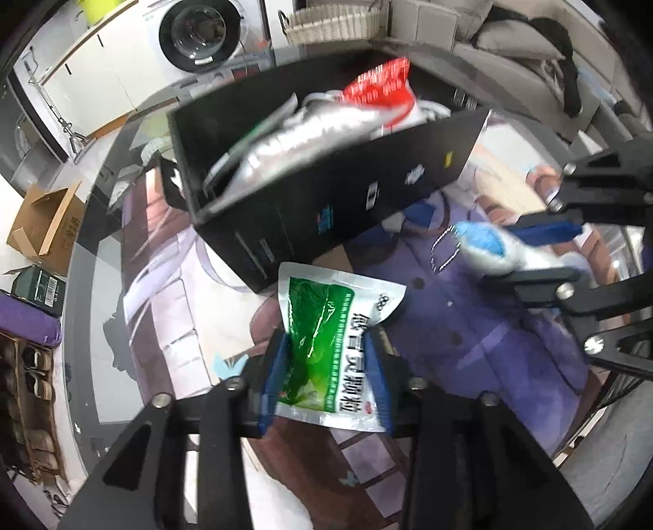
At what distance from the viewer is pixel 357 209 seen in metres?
0.13

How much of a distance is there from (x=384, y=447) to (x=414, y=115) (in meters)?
0.18

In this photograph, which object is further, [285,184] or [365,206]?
[365,206]

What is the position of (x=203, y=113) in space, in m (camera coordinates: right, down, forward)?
(-0.083, -0.108, 0.132)

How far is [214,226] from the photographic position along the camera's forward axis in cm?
8.2

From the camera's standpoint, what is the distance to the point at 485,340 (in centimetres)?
12.5

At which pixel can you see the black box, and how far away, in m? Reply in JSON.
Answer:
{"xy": [347, 203], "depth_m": 0.119}

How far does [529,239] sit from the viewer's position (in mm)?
97

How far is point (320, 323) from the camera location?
0.400 ft

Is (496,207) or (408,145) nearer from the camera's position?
(408,145)

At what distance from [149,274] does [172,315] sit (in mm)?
42

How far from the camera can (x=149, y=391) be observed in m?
0.12

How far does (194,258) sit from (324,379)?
116 mm

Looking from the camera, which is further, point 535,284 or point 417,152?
point 417,152

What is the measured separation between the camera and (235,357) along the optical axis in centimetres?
13.0

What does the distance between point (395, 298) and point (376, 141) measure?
0.254 ft

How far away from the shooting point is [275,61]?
95.3cm

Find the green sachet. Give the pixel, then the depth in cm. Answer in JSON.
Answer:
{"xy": [326, 334], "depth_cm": 12.0}

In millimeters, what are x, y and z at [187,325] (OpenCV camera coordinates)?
(-85, 33, 137)

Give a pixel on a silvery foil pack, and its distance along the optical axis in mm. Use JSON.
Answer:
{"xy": [302, 138], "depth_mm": 77}
